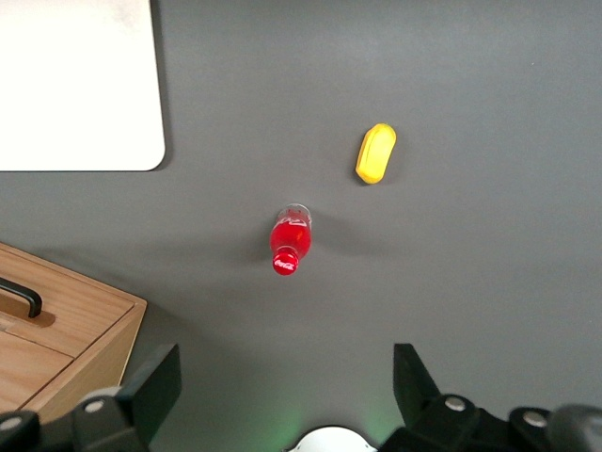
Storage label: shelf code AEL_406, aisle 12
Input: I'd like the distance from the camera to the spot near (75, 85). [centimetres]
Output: 50.8 cm
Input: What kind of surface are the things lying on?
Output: They are on a plain, smooth grey surface.
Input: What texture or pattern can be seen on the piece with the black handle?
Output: It has a light brown wood-grain look.
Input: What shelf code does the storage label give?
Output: AEL_406
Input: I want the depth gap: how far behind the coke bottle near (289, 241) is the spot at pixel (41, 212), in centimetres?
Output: 14.8 cm
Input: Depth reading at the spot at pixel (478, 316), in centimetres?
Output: 59.9 cm
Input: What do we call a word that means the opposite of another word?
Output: A word with the opposite meaning is called an antonym.
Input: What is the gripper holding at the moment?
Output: Nothing
